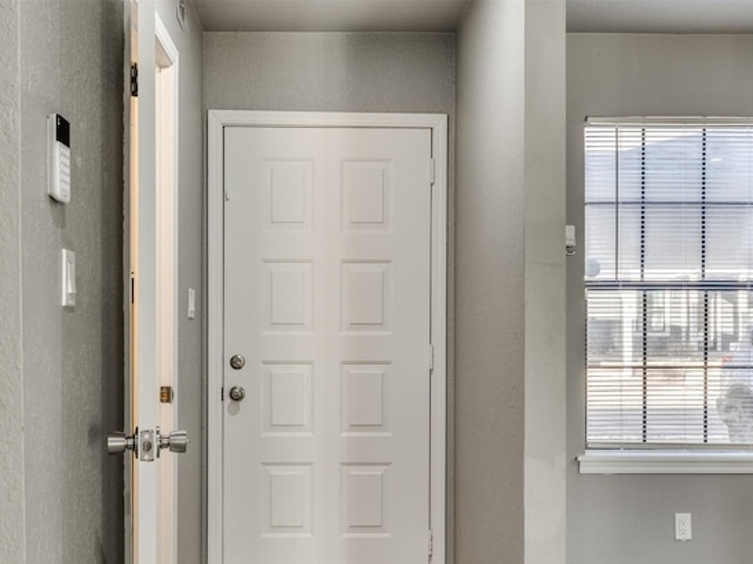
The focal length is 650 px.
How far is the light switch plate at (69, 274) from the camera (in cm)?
124.7
